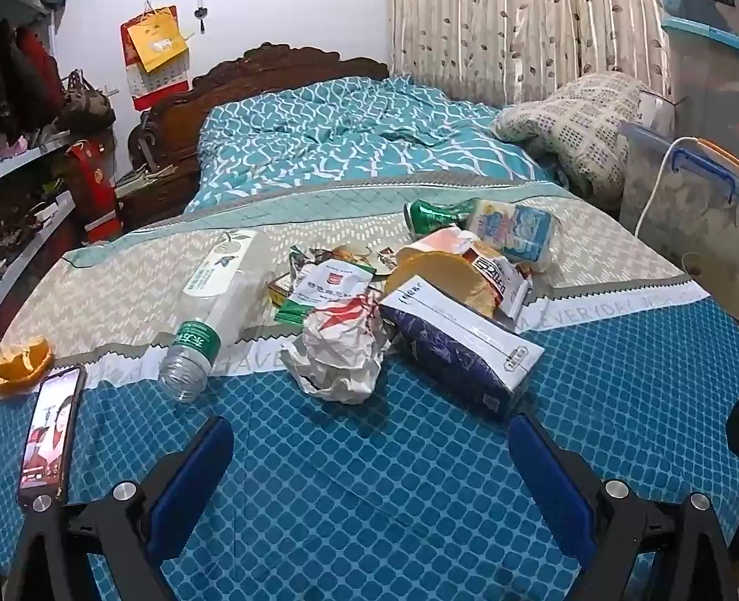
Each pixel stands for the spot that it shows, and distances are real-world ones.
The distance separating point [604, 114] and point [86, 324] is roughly 1.153 meters.
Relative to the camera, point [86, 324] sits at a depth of 0.358 meters.
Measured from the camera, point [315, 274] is 0.321 meters away.
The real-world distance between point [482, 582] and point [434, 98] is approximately 2.135 meters.
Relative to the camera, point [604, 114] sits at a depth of 0.634 meters.
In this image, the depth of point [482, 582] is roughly 0.135 meters.
